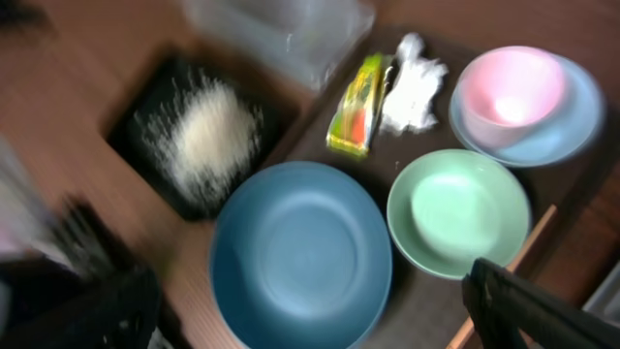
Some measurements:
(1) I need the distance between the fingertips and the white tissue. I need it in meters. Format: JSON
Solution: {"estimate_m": 0.30}
